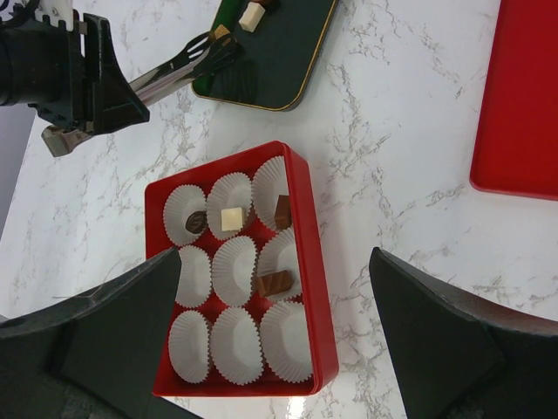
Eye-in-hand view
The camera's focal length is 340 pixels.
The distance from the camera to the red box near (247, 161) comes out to 39.9 centimetres.
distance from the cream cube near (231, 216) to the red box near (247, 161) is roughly 6.9 centimetres
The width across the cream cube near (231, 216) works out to 2.8 centimetres.
